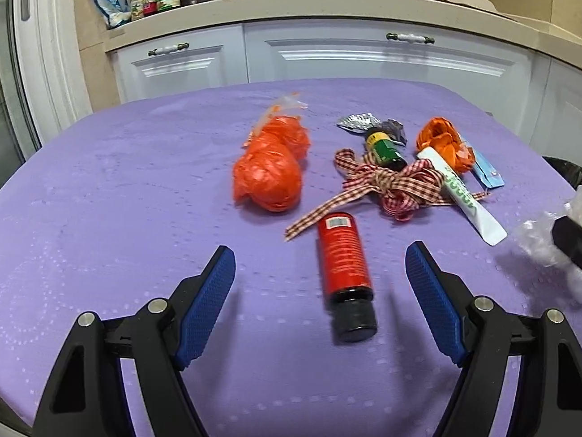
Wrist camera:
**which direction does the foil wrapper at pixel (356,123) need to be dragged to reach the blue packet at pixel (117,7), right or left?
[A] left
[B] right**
[A] left

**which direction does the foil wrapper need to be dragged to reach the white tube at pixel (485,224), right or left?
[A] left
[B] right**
[B] right

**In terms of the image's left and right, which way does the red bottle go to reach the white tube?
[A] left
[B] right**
[B] right

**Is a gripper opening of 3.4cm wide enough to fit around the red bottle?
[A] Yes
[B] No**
[A] Yes

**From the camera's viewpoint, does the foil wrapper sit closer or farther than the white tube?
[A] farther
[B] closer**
[A] farther

